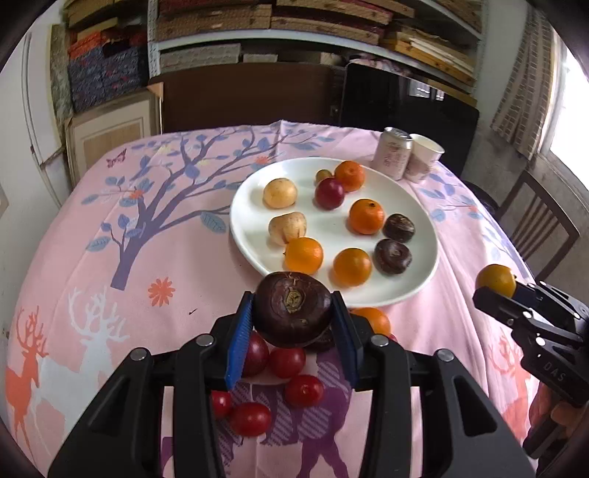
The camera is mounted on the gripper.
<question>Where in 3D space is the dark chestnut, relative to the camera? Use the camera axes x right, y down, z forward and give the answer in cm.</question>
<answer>(0.1, 3.2, 10.6)</answer>
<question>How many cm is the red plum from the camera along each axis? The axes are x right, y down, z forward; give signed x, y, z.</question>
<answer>(4.8, -6.2, 28.0)</answer>
